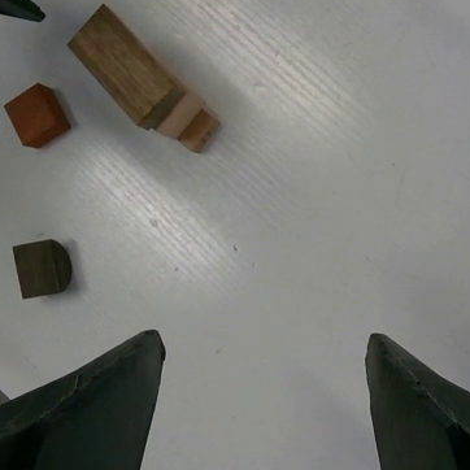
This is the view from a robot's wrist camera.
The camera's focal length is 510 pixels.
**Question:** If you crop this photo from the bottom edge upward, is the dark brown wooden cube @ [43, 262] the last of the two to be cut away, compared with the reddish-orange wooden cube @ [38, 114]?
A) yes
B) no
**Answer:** B) no

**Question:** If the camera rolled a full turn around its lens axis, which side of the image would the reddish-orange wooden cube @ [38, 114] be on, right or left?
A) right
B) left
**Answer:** B) left

